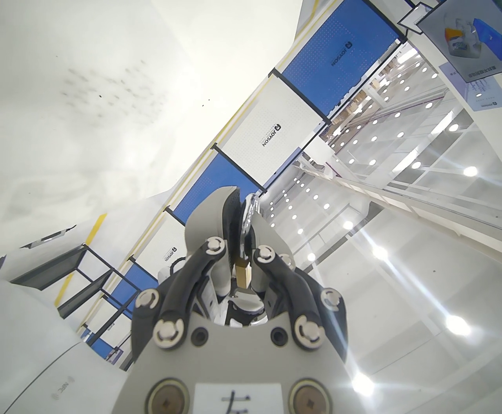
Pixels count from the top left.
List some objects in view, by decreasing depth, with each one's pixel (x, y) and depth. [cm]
ceiling light: [380, 253]; 671.6 cm
blue partition panel: [123, 291]; 429.9 cm
white partition panel: [168, 244]; 425.3 cm
blue partition panel: [220, 173]; 336.8 cm
white partition panel: [279, 120]; 288.3 cm
blue partition panel: [336, 58]; 247.4 cm

